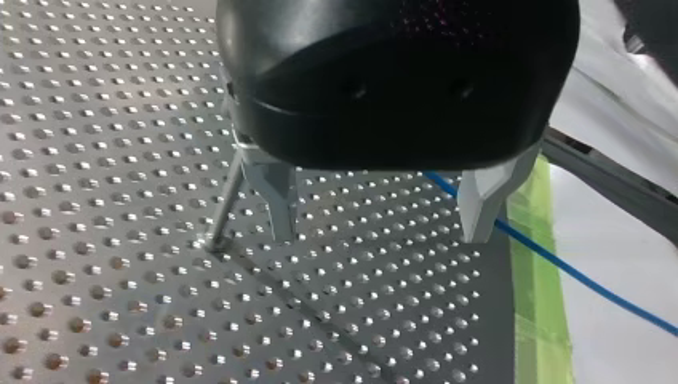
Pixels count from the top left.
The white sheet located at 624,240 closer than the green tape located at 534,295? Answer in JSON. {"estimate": false}
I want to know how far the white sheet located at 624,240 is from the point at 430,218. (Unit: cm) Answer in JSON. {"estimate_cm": 23.7}
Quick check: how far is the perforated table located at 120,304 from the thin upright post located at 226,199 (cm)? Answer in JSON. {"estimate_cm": 7.9}
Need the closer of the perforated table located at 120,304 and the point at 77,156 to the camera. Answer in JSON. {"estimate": "perforated table located at 120,304"}
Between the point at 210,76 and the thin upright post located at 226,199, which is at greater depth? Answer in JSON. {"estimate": "point at 210,76"}
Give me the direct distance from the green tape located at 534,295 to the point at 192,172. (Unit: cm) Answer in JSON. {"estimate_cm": 28.3}
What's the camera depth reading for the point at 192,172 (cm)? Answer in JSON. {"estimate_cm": 32.9}
